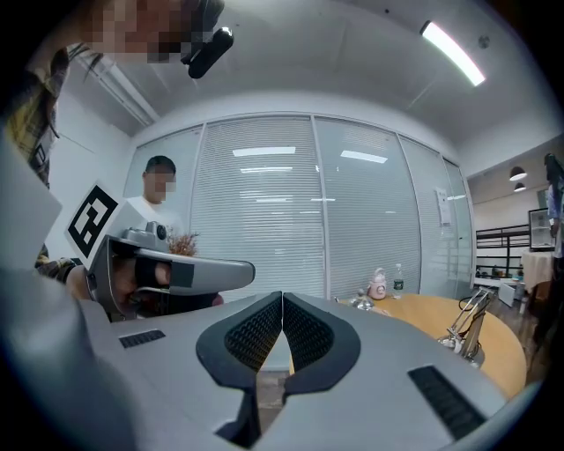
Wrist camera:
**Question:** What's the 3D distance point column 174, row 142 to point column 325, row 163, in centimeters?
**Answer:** 155.8 cm

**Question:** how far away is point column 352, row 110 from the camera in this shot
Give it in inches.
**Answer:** 43.4 in

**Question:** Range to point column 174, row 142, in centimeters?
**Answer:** 104.3 cm

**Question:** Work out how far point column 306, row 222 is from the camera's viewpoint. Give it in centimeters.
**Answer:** 96.5 cm

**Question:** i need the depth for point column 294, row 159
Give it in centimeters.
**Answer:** 101.6 cm

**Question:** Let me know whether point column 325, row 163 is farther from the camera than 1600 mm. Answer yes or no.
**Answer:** No

